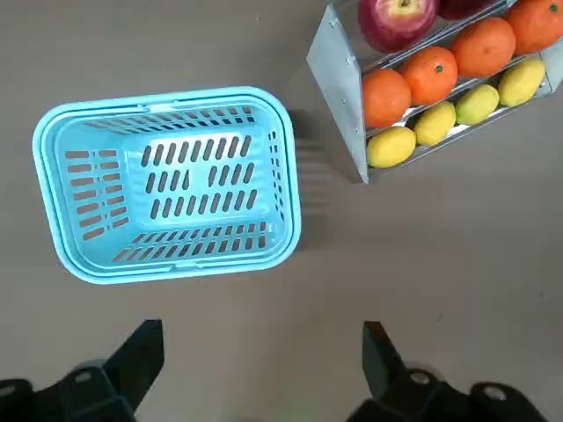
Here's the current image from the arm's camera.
### distance camera the light blue slotted plastic basket at (x=168, y=183)
A rough figure will do.
Approximately 61 centimeters.

### what depth is the spot at (x=435, y=134) at
A rough figure will do.
The depth is 55 centimeters.

### 20 centimeters: is the spot at (x=376, y=69) farther than that from the camera?
yes

### Need depth of the spot at (x=235, y=199) from the camera. A rough figure will do.
Around 61 centimeters.

### Distance of the spot at (x=486, y=295) relative to the spot at (x=192, y=86)? A rough figure will do.
The distance is about 67 centimeters.

### Say the depth of the spot at (x=142, y=117). A rough figure will do.
45 centimeters.

### Give the depth of the spot at (x=486, y=295) relative to the camera. A rough figure will do.
66 centimeters.

